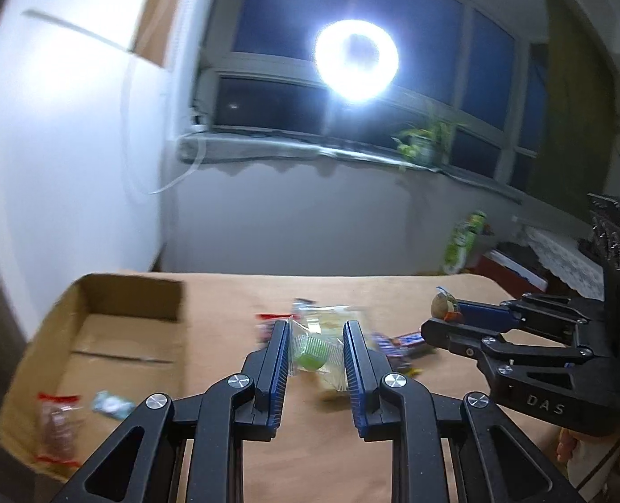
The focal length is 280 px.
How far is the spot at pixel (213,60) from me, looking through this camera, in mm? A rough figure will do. Seen from the camera, the spot at pixel (213,60) lies at a depth of 1145 millimetres.
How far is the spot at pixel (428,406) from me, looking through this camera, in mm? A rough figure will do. Seen from the camera, the spot at pixel (428,406) lies at a depth of 62 millimetres.
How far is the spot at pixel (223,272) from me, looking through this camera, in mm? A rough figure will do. Seen from the camera, the spot at pixel (223,272) lies at a depth of 896 millimetres.
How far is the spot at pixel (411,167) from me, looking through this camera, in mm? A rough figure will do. Seen from the camera, the spot at pixel (411,167) lies at a depth of 882 millimetres.
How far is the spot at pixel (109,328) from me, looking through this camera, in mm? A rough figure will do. Seen from the camera, the spot at pixel (109,328) lies at a depth of 276 millimetres.
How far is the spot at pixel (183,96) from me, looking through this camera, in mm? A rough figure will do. Seen from the camera, the spot at pixel (183,96) lies at a depth of 746 millimetres.
